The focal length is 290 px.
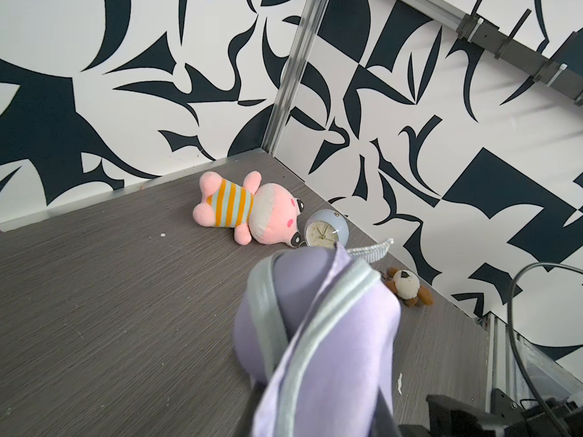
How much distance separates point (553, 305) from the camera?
0.608 metres

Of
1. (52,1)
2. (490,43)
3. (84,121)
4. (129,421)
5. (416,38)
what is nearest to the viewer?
(129,421)

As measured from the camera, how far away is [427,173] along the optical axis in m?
0.671

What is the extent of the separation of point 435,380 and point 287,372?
0.556m

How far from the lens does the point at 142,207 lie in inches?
21.39

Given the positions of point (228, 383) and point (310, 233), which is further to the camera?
point (310, 233)

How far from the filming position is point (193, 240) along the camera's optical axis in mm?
532

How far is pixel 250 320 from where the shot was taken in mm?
82

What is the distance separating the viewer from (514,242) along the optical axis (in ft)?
2.013

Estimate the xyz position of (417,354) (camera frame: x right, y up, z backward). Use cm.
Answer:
(23.7, -23.7, -52.6)

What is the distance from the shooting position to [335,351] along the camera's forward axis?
0.069m

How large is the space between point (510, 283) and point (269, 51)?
756 millimetres

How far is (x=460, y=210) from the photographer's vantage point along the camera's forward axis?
2.153ft

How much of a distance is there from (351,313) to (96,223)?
1.717ft

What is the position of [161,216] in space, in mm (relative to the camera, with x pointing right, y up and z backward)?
(-231, 3, -545)

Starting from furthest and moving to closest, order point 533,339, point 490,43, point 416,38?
point 533,339 → point 416,38 → point 490,43

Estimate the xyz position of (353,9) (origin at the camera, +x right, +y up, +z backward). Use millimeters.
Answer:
(139, 431, -651)

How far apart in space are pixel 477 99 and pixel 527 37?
0.114 metres

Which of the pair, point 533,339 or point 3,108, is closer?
point 3,108

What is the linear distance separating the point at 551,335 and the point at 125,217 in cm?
92.0

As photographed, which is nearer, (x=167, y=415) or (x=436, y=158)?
(x=167, y=415)

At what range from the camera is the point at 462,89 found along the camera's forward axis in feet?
1.903

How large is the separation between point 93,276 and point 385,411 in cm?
46.3
